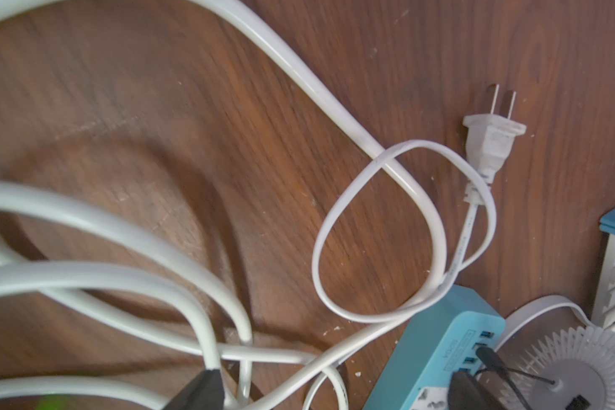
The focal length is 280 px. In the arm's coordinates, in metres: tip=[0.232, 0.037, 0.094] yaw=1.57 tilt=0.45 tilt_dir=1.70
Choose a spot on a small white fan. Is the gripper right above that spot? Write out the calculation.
Small white fan: at (611, 384)
Where the gripper would land: (275, 252)
Offset right in the image ≈ 0.212 m
Offset up in the image ≈ -0.109 m
Image right, in the arm's axes = (cos(yaw), sin(yaw)) = (cos(1.57), sin(1.57)) = (0.001, 1.000)
Image up, in the arm's axes = (-sin(yaw), cos(yaw)) = (-1.000, 0.001)
Move = offset right · image right + offset up · image up = 0.212 · (0.001, 1.000) + (-0.109) · (-1.000, 0.001) = (0.109, 0.212) m
Goal = tip + move = (0.232, 0.037) + (0.109, 0.212) = (0.341, 0.249) m
Length of the move = √(0.109² + 0.212²) = 0.238 m
Lined up (within 0.02 m)? 0.238 ≥ 0.02, so no
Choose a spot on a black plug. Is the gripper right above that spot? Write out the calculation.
Black plug: at (489, 356)
Where the gripper would land: (275, 252)
Offset right in the image ≈ 0.134 m
Offset up in the image ≈ -0.090 m
Image right, in the arm's axes = (cos(yaw), sin(yaw)) = (cos(1.57), sin(1.57)) = (0.001, 1.000)
Image up, in the arm's axes = (-sin(yaw), cos(yaw)) = (-1.000, 0.001)
Move = offset right · image right + offset up · image up = 0.134 · (0.001, 1.000) + (-0.090) · (-1.000, 0.001) = (0.090, 0.134) m
Goal = tip + move = (0.232, 0.037) + (0.090, 0.134) = (0.322, 0.171) m
Length of the move = √(0.090² + 0.134²) = 0.161 m
Lined up (within 0.02 m)? 0.161 ≥ 0.02, so no
